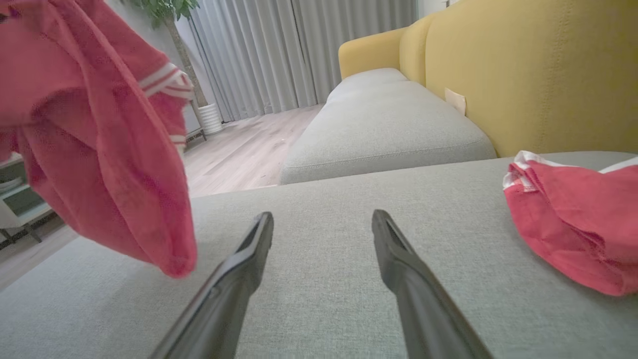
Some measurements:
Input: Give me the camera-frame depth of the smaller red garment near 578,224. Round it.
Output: ~18 centimetres
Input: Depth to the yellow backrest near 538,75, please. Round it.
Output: ~44 centimetres
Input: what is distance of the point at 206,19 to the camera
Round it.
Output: ~331 centimetres
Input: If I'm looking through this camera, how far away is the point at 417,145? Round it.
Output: ~59 centimetres
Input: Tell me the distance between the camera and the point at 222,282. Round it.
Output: ~7 centimetres
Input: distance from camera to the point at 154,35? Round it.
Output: ~280 centimetres
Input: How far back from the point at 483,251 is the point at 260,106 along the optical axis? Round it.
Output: ~360 centimetres
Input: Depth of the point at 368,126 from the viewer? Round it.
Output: ~72 centimetres
